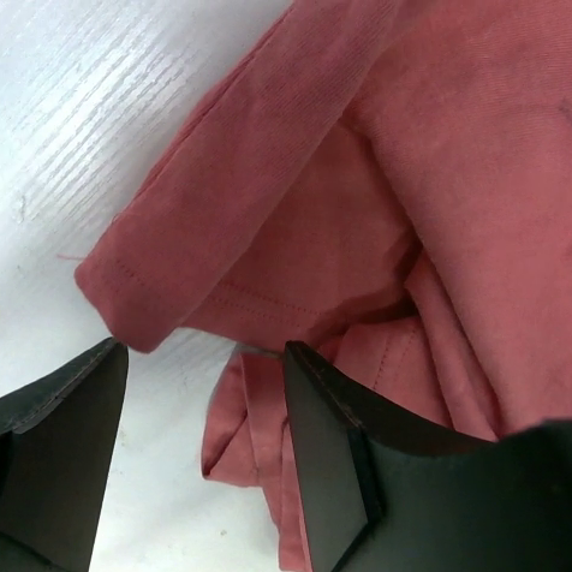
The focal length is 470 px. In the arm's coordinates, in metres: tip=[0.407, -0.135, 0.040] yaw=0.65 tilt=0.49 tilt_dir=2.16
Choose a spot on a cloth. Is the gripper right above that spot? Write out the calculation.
Cloth: pixel (386, 195)
Going straight down, the gripper lands at: (205, 329)
Gap right in the picture ≈ 0.054 m
Gap up in the picture ≈ 0.047 m
Picture right, in the arm's axes = (cos(yaw), sin(yaw)) = (cos(0.65), sin(0.65)) = (0.796, 0.605)
Picture up, in the arm's axes = (-sin(yaw), cos(yaw)) = (-0.605, 0.796)
Move = gap right * picture right + gap up * picture up = 0.054 * (0.796, 0.605) + 0.047 * (-0.605, 0.796) = (0.015, 0.070) m
New position = tip + move = (0.407, -0.135) + (0.015, 0.070) = (0.422, -0.065) m
Distance to move = sqrt(0.015^2 + 0.070^2) = 0.072 m
Lined up (within 0.02 m)? 0.072 >= 0.02, so no
